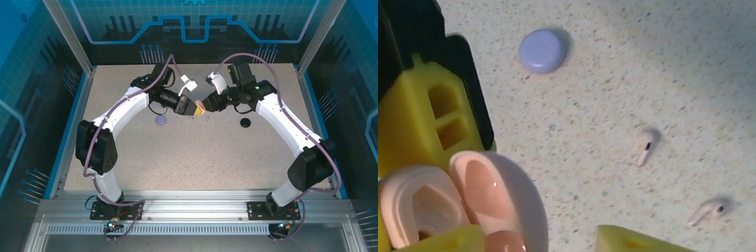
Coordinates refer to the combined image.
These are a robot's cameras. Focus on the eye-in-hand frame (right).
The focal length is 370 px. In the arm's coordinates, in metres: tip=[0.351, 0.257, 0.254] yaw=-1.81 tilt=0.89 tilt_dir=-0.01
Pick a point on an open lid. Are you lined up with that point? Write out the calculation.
Open lid: pixel (506, 220)
Spot straight below the gripper: (548, 244)
Gap right in the picture ≈ -0.011 m
Gap up in the picture ≈ 0.007 m
Picture right, in the arm's axes = (cos(yaw), sin(yaw)) = (cos(-1.81), sin(-1.81)) = (-0.237, -0.972)
Picture up, in the arm's axes = (-sin(yaw), cos(yaw)) = (0.972, -0.237)
Move = gap right · picture right + gap up · picture up = -0.011 · (-0.237, -0.972) + 0.007 · (0.972, -0.237) = (0.009, 0.009) m
Target = tip + move = (0.351, 0.257) + (0.009, 0.009) = (0.360, 0.266) m
Distance to move = √(0.009² + 0.009²) = 0.013 m
Lined up (within 0.02 m)? 0.013 < 0.02, so yes
